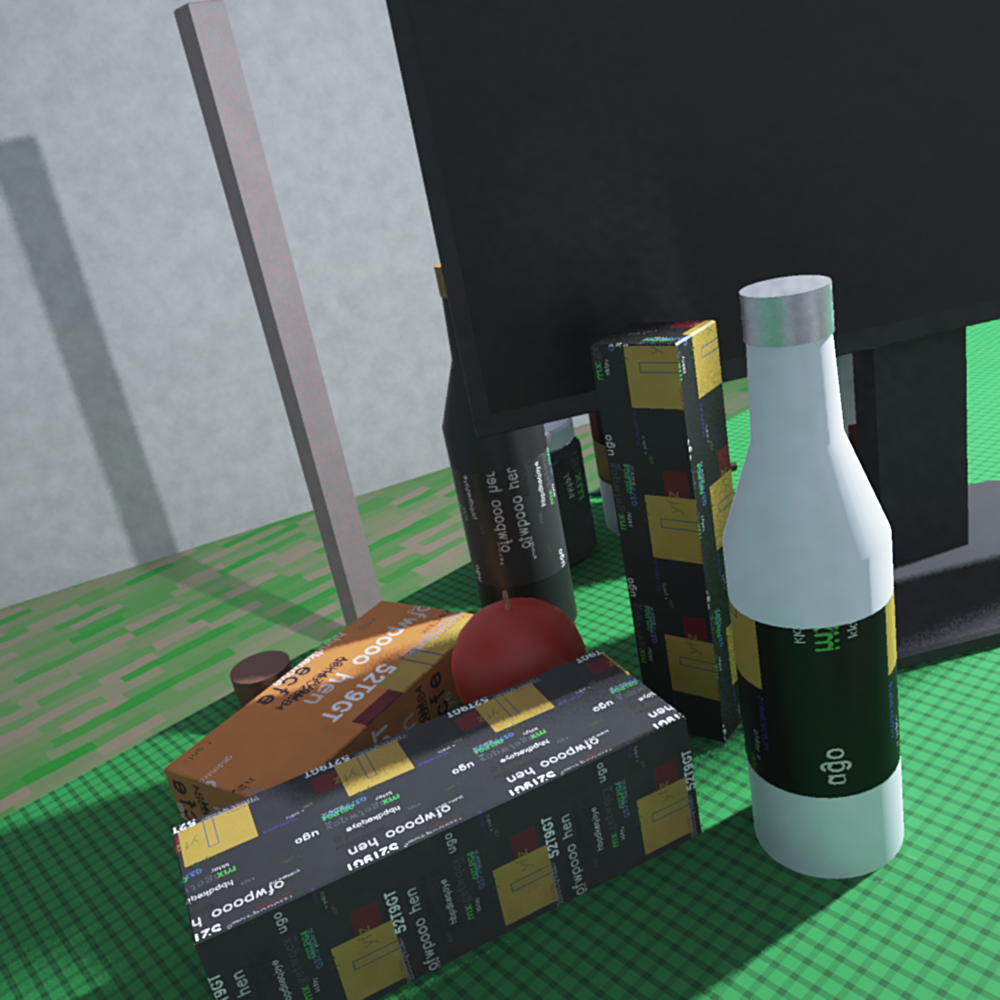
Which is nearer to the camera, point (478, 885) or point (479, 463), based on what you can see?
point (478, 885)

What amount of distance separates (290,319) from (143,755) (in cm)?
156.2

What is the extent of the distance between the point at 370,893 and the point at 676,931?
120 millimetres

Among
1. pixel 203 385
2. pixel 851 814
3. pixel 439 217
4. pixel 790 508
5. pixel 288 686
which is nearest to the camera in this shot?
pixel 790 508

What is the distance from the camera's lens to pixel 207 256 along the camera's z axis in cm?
299.5

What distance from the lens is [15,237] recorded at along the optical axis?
9.141ft

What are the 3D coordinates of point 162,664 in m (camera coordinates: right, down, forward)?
(-0.869, 0.424, 2.491)

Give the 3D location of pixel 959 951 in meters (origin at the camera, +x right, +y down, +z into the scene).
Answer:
(0.163, 0.160, 0.344)

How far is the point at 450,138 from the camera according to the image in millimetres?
455

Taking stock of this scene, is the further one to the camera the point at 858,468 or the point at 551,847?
the point at 551,847

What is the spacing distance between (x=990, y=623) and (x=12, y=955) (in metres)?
0.500

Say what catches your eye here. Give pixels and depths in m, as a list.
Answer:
- box [673, 511]: 0.435 m

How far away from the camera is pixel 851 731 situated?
35.8cm

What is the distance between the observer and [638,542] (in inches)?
17.91

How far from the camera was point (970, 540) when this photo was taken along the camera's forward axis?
23.32 inches

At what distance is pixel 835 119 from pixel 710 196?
2.82 inches

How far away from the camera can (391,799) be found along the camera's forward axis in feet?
1.260

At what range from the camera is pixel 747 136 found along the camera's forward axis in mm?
475
